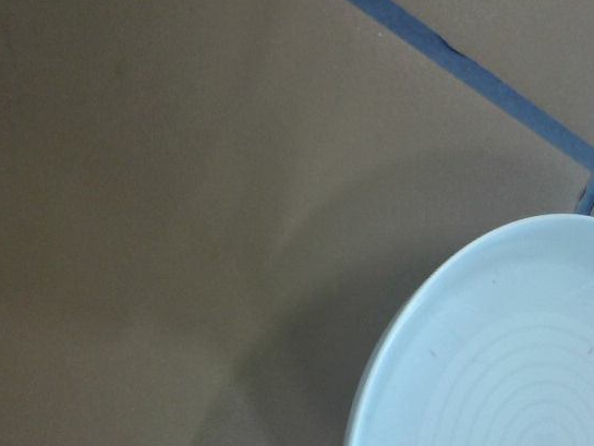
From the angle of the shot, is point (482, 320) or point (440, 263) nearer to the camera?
point (482, 320)

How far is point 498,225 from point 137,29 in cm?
16.0

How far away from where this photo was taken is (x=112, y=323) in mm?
173

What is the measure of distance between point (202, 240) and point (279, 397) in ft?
0.225

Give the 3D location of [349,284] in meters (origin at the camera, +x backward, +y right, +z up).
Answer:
(-0.198, 0.021, -0.024)

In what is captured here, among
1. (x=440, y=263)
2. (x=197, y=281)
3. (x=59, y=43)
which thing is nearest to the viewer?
(x=59, y=43)

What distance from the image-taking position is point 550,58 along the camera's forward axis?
0.216m

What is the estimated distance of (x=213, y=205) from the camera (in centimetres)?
18.0

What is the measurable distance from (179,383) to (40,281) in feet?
0.192

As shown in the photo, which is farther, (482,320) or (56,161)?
(482,320)

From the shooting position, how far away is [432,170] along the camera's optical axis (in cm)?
20.4

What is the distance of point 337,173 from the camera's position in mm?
192

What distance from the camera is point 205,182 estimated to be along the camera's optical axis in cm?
17.8

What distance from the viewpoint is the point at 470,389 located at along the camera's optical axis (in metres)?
0.185

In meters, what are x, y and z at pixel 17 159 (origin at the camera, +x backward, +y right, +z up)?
(-0.160, -0.086, 0.020)

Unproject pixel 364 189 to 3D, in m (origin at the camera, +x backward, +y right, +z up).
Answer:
(-0.196, 0.026, 0.013)

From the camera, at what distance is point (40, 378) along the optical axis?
16.9cm

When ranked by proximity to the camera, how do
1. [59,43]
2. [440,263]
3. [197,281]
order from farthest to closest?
[440,263] > [197,281] > [59,43]

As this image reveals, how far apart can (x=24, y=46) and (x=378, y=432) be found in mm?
169

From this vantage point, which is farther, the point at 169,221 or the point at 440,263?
the point at 440,263

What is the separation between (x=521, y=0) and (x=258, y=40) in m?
0.113

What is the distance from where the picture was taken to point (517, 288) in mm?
187

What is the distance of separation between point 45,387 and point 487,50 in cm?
20.7
